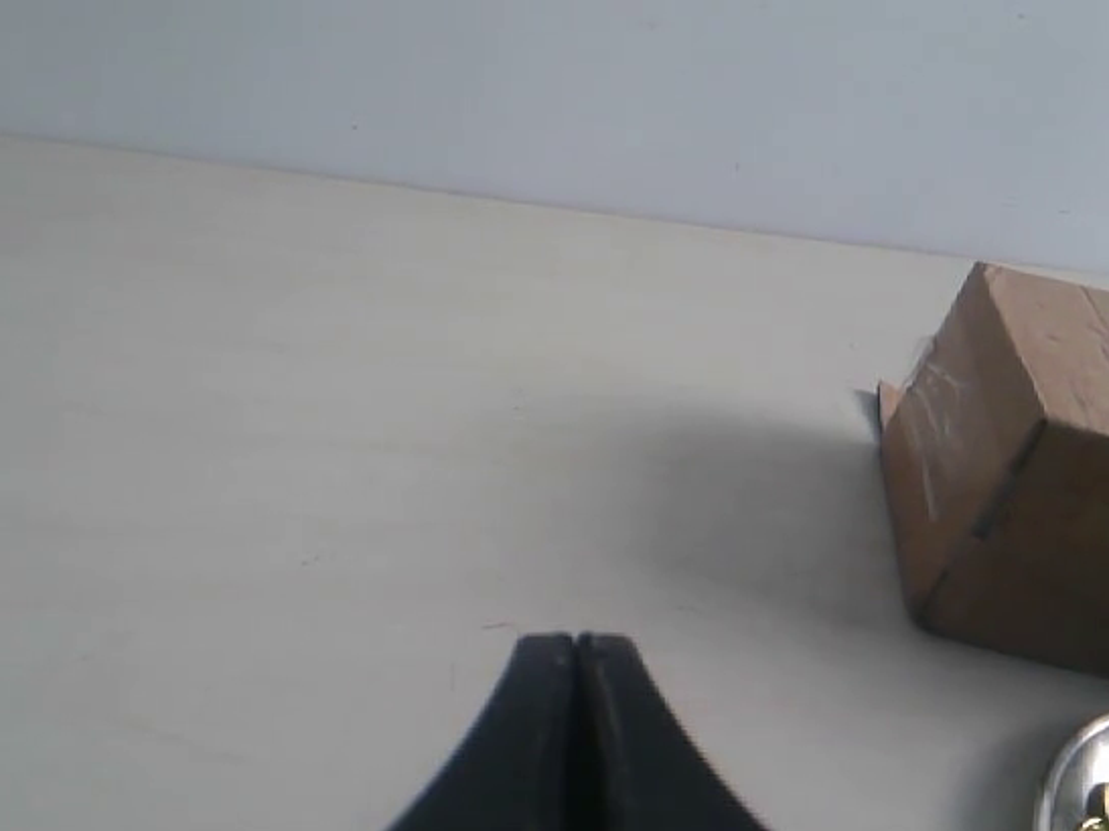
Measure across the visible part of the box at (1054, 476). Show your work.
True size ≈ 16.0 cm
Edge pixels: (1054, 280), (1054, 661)
Size in the image = 661 − 280 = 381 px
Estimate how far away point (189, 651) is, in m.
0.33
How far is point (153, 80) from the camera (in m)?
0.62
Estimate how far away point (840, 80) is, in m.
0.65
